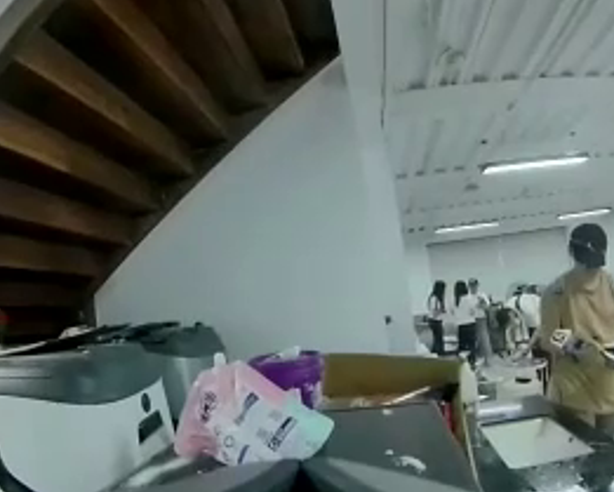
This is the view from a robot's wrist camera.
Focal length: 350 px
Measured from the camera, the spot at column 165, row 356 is 126 centimeters away.
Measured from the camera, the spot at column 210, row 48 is 142 centimeters away.
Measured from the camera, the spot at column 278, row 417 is 56 centimeters away.
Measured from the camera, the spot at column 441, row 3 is 168 centimeters away.
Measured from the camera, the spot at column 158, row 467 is 56 centimeters away.
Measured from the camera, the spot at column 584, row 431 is 101 centimeters away.
